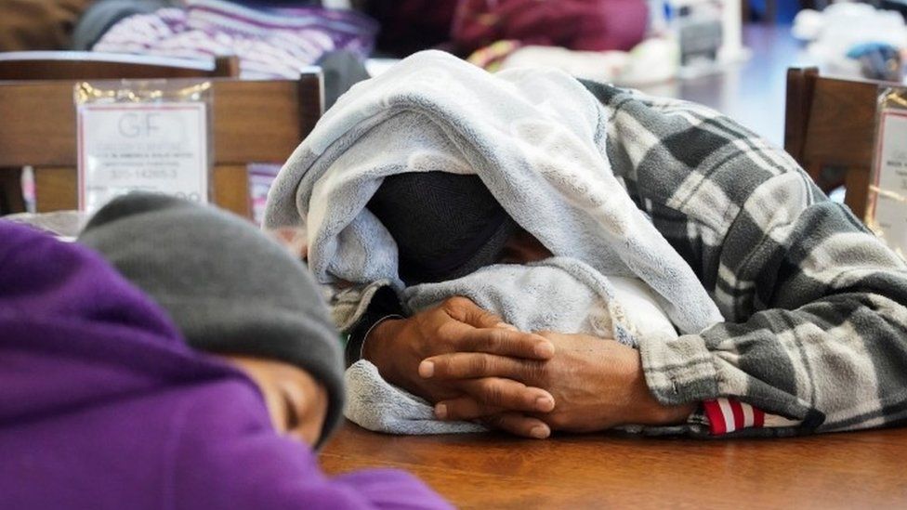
1. How far is the white fleece blanket seen at (488,144) from where the picture was taken (centimeters)? Spell it out.
Two hundred sixteen centimetres.
2. How far is the gray beanie hat seen at (222,284) from where the picture was taken (centimeters)? Spell it out.
One hundred fifty-one centimetres.
3. length the gray beanie hat seen at (222,284) please
(Unit: centimeters) Spell it out.
Twenty-two centimetres.
4. How long would a straight line from the gray beanie hat seen at (222,284) to the white fleece blanket seen at (488,144) be (centimeters)? Spell it out.
Seventy centimetres.
